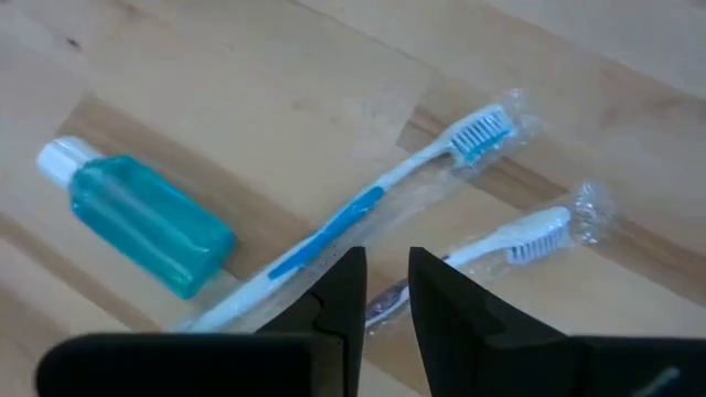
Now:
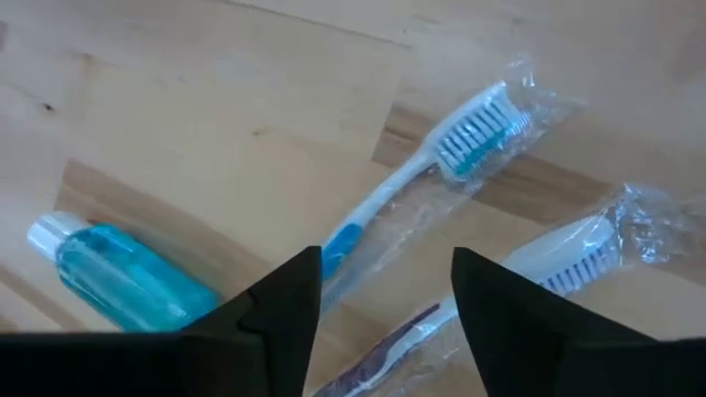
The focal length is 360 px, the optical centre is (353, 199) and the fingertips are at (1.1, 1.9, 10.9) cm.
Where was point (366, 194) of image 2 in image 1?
[391, 166]
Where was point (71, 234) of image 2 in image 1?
[89, 162]
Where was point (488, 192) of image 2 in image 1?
[479, 180]
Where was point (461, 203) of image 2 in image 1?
[459, 185]
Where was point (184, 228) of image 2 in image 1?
[207, 176]
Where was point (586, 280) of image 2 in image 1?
[545, 252]
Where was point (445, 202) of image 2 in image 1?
[449, 182]
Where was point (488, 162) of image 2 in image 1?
[484, 158]
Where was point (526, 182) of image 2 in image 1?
[507, 177]
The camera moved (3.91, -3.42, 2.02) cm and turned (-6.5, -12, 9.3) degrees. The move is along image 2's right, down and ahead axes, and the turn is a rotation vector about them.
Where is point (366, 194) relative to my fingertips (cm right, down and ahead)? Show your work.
In image 1: (391, 166)
Lens distortion: small
With the camera's turn undone = (391, 166) rotated by (6.5, 12, -9.3) degrees = (462, 109)
Shift in x = 462 − 366 = 96 px
Pixels from centre = 462 − 353 = 109 px
Depth = (focal length × move right − pixels from centre × move ahead) ÷ shift = (360 × 3.91 − 109 × 2.02) ÷ 96 = (1407.6 − 220.18) ÷ 96 = 1187.42 ÷ 96 = 12.4 cm
Right of the camera = (x − centre x) × depth ÷ focal length = (366 − 353) × 12.4 ÷ 360 = 0.4 cm
Down from the camera = (y − centre y) × depth ÷ focal length = (194 − 199) × 12.4 ÷ 360 = -0.2 cm
Offset = (right, down, depth) − fingertips = (0.4, -0.2, 12.4) − (1.1, 1.9, 10.9) = (-0.7, -2.1, 1.5) cm
Between the fingers? no
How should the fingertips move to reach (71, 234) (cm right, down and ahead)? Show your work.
In image 1: (89, 162)
Lens distortion: small
With the camera's turn undone = (89, 162) rotated by (6.5, 12, -9.3) degrees = (183, 160)
Shift in x = 183 − 71 = 112 px
Pixels from centre = 183 − 353 = -170 px
Depth = (focal length × move right − pixels from centre × move ahead) ÷ shift = (360 × 3.91 − (-170) × 2.02) ÷ 112 = (1407.6 − (-343.4)) ÷ 112 = 1751 ÷ 112 = 15.6 cm
Right of the camera ≈ -12.4 cm
Down from the camera ≈ 1.5 cm
Offset = (right, down, depth) − fingertips = (-12.4, 1.5, 15.6) − (1.1, 1.9, 10.9) = (-13.5, -0.4, 4.7) cm
Between the fingers? no
